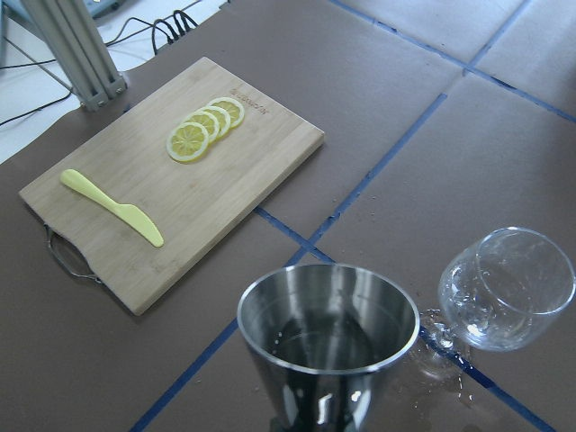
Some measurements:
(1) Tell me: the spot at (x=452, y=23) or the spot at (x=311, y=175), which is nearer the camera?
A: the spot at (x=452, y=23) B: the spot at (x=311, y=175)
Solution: B
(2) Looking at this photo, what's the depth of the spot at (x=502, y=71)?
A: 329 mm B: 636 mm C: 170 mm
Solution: B
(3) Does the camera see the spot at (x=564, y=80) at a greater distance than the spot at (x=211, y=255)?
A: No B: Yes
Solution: B
